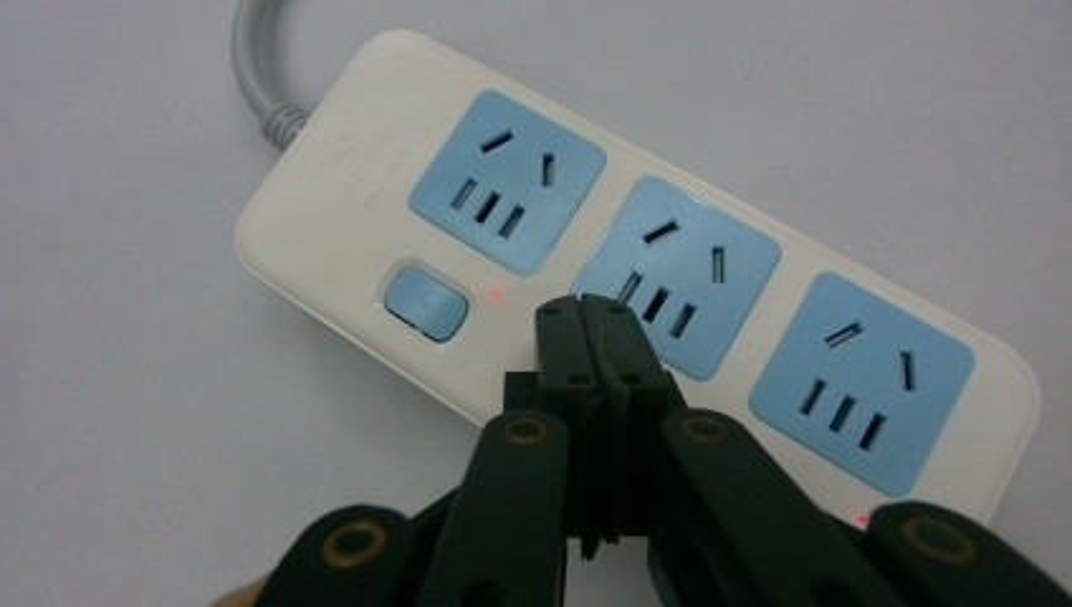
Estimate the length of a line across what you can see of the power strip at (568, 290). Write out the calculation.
Physical span ≈ 16.4 cm
Edge pixels: (293, 145), (989, 513)
Apparent span = √((989 - 293)² + (513 - 145)²) = 787 px
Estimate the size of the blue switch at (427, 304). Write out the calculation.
Physical span ≈ 1.8 cm
Edge pixels: (392, 281), (459, 326)
Apparent span = √((459 - 392)² + (326 - 281)²) = 81 px
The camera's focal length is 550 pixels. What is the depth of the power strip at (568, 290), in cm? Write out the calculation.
Depth = focal length × physical span / apparent span = 550 × 16.4 / 787 = 11.5 cm
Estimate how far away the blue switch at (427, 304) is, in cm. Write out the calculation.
Depth = focal length × physical span / apparent span = 550 × 1.8 / 81 = 12.2 cm
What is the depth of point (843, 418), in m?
0.107
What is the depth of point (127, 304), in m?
0.156
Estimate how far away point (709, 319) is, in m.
0.113
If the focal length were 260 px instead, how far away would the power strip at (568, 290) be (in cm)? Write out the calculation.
Depth = focal length × physical span / apparent span = 260 × 16.4 / 787 = 5.4 cm
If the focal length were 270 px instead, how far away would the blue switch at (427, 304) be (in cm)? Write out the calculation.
Depth = focal length × physical span / apparent span = 270 × 1.8 / 81 = 6.0 cm
